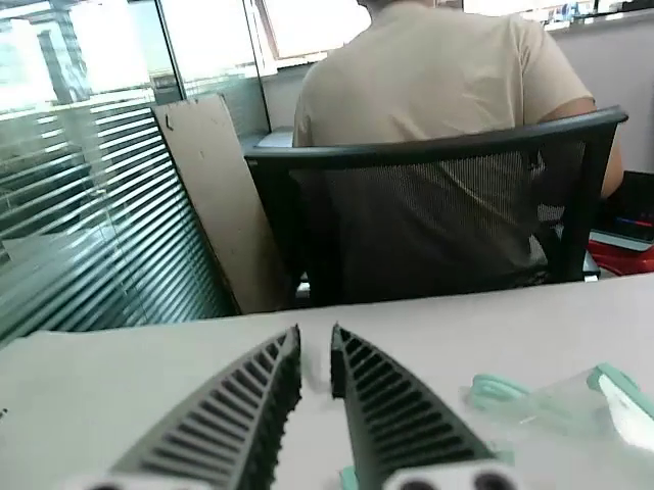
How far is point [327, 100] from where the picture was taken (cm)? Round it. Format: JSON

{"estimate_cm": 68}

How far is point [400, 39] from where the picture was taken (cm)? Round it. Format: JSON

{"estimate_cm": 65}

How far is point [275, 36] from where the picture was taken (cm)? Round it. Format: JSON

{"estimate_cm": 223}

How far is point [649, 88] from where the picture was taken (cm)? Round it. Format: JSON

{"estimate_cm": 209}

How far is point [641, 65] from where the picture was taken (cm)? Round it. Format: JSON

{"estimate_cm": 206}

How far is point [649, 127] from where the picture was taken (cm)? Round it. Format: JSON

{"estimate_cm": 216}

